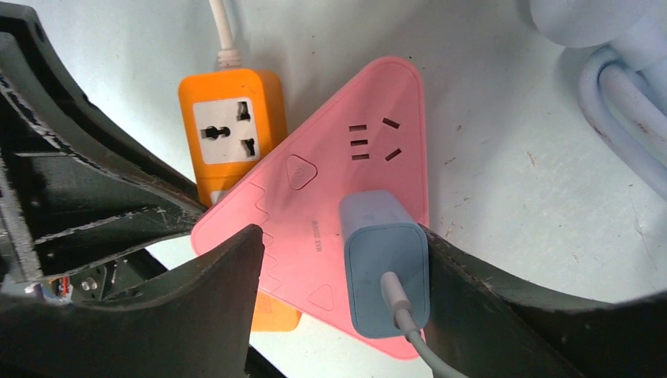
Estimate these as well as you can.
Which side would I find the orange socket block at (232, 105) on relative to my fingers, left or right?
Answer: Left.
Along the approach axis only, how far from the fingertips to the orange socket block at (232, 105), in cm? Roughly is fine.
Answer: 6 cm.
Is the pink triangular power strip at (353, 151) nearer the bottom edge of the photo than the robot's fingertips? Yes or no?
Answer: No.
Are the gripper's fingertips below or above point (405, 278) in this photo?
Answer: Above.
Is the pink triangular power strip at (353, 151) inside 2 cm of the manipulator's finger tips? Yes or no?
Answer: No.
